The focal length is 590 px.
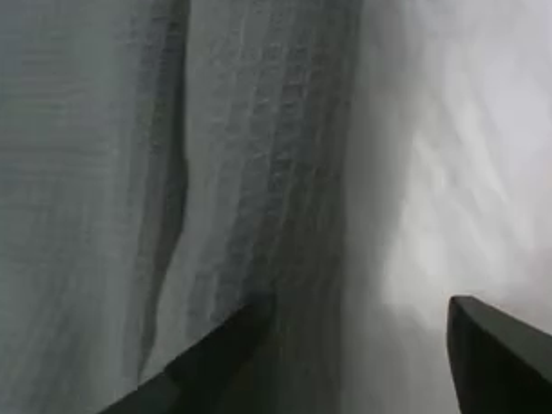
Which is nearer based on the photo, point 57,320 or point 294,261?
point 294,261

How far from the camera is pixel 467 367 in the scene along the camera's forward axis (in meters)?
0.096

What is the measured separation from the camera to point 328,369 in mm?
121

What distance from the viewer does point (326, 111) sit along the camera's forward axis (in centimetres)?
12.3

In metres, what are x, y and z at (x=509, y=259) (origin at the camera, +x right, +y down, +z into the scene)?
(0.049, 0.011, 0.119)

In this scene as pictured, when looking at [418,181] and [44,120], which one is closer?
[418,181]

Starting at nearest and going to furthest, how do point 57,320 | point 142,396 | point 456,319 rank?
point 142,396
point 456,319
point 57,320

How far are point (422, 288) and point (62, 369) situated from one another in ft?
0.330

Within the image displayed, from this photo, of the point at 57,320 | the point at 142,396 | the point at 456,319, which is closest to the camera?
the point at 142,396

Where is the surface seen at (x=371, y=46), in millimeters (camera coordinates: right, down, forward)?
(23, -38, 141)

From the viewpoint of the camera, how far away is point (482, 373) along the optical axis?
0.293 ft

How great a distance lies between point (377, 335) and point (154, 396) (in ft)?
0.231

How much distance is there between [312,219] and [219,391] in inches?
2.27

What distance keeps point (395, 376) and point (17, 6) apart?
15.7 centimetres

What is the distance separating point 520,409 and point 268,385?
3.6 centimetres

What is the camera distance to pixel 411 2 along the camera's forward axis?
13.8 cm

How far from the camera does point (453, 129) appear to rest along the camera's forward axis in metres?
0.129

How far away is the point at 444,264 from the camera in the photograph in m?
0.124

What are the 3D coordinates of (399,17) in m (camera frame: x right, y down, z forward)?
(0.029, -0.045, 0.139)

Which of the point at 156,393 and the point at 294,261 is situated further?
the point at 294,261

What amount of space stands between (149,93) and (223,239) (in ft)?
0.175

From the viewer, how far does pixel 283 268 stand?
119mm

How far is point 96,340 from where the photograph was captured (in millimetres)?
159
